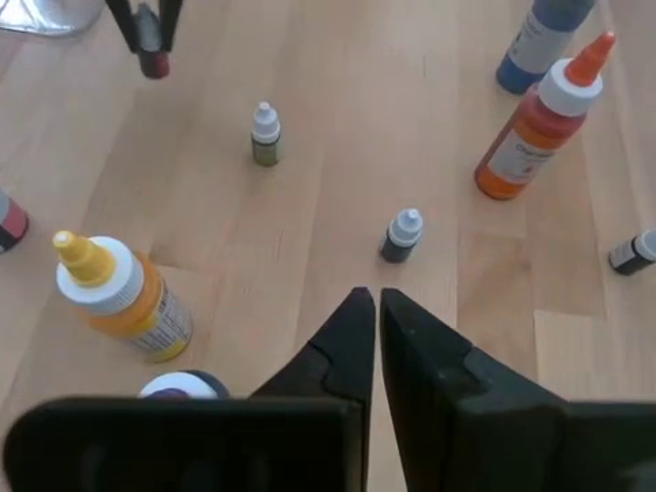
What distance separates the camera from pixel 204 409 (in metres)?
0.036

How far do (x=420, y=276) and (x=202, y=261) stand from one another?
13.2 cm

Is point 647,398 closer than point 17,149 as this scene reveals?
Yes

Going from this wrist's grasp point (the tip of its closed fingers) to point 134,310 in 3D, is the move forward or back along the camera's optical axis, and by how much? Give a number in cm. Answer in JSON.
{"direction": "forward", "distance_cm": 6.1}

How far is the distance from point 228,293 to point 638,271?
261mm

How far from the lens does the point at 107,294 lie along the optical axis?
0.157 m

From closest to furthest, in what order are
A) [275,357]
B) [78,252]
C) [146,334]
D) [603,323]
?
[78,252]
[146,334]
[275,357]
[603,323]

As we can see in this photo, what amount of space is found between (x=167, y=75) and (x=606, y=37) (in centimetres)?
25.4

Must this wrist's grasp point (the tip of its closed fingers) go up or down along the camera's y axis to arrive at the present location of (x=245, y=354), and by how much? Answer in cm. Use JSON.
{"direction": "down", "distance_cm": 4.2}

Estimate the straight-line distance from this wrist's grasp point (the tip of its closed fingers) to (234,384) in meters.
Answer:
0.153

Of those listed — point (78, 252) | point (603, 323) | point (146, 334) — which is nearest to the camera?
point (78, 252)

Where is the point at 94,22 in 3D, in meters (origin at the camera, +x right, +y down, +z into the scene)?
(-0.181, -0.174, 0.343)

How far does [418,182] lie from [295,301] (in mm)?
118

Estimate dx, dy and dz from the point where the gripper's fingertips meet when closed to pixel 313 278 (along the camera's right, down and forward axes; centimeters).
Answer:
(-1.9, 0.1, 15.8)

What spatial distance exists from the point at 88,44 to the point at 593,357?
1.338 feet

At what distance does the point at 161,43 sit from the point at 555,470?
11.84 inches

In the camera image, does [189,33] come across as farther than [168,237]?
Yes

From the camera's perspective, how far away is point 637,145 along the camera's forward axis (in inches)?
13.08

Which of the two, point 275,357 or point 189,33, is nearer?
point 275,357

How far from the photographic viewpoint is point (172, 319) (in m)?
0.208

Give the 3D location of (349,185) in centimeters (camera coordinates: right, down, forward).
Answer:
(1.4, -4.1, 29.7)

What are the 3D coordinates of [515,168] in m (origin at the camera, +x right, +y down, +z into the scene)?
(0.115, -0.047, 0.271)

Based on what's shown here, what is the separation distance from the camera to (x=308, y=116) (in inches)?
12.59

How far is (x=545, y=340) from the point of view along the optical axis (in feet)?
0.859

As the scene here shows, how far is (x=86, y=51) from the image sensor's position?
1.082ft

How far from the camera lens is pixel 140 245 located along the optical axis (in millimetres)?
267

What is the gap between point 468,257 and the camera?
0.281m
